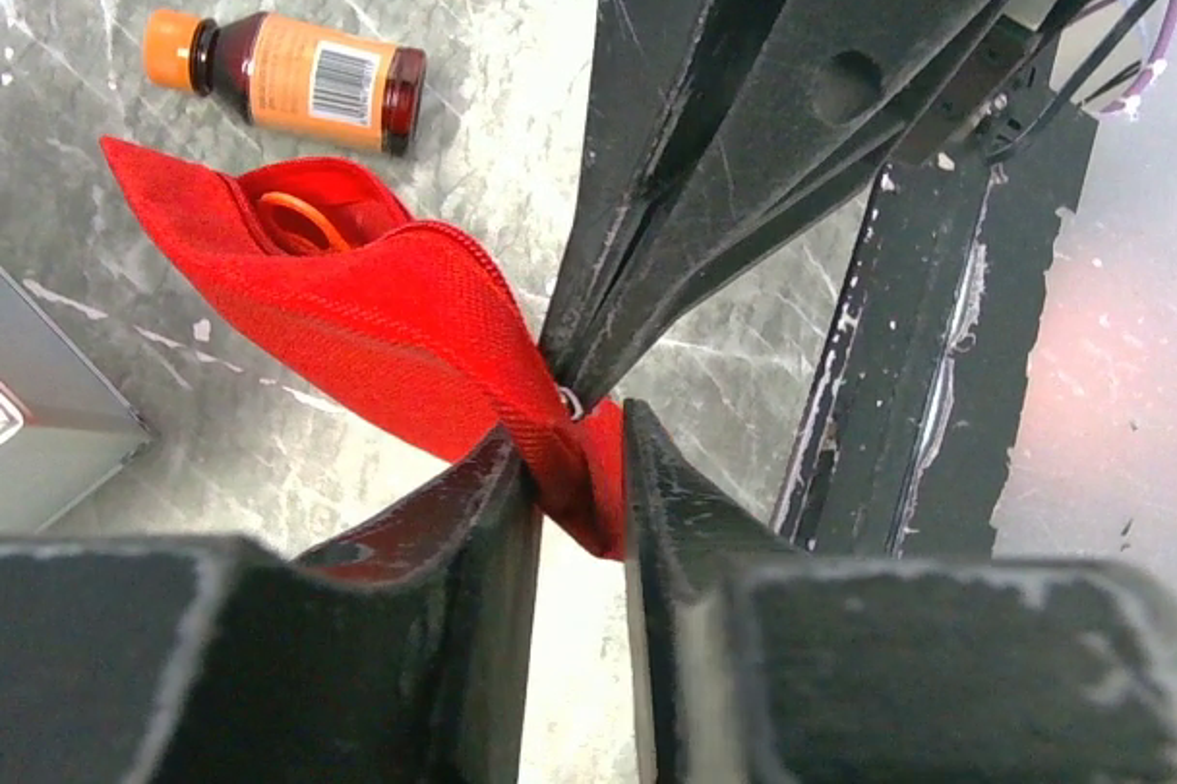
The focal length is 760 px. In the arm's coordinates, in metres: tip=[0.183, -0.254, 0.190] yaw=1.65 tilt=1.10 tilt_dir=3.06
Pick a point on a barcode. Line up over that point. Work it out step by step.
Barcode: at (341, 82)
Going straight down, the gripper lands at: (497, 453)
Error right in the image ≈ -0.070 m
Error up in the image ≈ 0.135 m
Image right, in the arm's axes = (cos(yaw), sin(yaw)) = (cos(1.65), sin(1.65)) = (-0.079, 0.997)
Image up, in the arm's axes = (-sin(yaw), cos(yaw)) = (-0.997, -0.079)
Move = error right * image right + error up * image up = -0.070 * (-0.079, 0.997) + 0.135 * (-0.997, -0.079) = (-0.129, -0.080) m
New position = tip + move = (0.183, -0.254) + (-0.129, -0.080) = (0.054, -0.334) m
Distance to move = sqrt((-0.129)^2 + (-0.080)^2) = 0.152 m
Lined up before the move (within 0.02 m)? 0.152 >= 0.02, so no
